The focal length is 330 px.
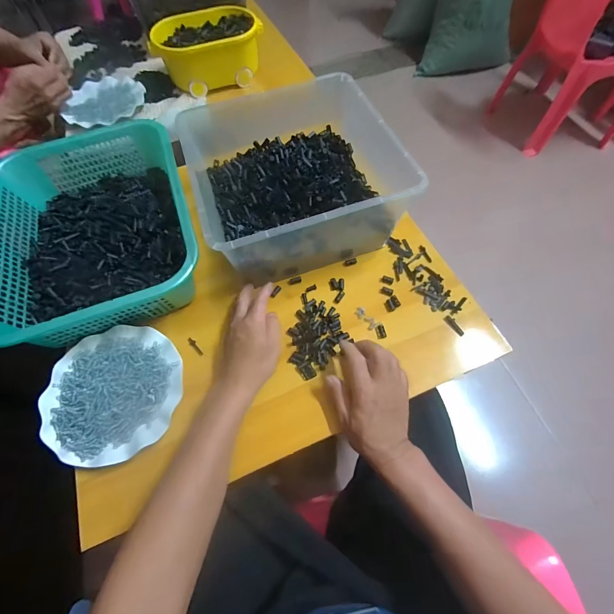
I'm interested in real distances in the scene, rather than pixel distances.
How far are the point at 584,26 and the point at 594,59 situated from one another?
0.537ft

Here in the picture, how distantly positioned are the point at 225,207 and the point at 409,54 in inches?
67.05

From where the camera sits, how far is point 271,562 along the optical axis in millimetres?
421

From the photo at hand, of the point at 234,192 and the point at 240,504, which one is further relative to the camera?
the point at 234,192

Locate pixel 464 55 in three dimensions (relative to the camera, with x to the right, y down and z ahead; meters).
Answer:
(0.737, -1.174, 1.556)

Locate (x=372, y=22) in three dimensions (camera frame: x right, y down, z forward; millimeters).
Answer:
(394, -1707, 2000)

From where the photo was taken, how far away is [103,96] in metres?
0.78

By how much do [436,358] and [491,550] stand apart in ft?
0.72

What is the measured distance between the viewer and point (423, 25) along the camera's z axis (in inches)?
61.66

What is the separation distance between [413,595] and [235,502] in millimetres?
250

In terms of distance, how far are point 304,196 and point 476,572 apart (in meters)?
0.52

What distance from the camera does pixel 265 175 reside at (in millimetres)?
578

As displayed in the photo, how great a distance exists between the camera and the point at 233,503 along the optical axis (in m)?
0.44

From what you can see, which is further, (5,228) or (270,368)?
(5,228)

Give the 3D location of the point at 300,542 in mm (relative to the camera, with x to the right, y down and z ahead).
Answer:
(-9, 310, 438)

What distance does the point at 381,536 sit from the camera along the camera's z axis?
1.530 ft

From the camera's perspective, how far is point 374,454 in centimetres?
38.5

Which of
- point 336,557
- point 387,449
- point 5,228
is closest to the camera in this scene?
point 387,449

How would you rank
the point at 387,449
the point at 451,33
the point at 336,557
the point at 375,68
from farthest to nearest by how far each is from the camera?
the point at 375,68, the point at 451,33, the point at 336,557, the point at 387,449

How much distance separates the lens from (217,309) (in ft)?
1.75

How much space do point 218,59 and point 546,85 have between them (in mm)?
1547

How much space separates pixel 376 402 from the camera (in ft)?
1.30
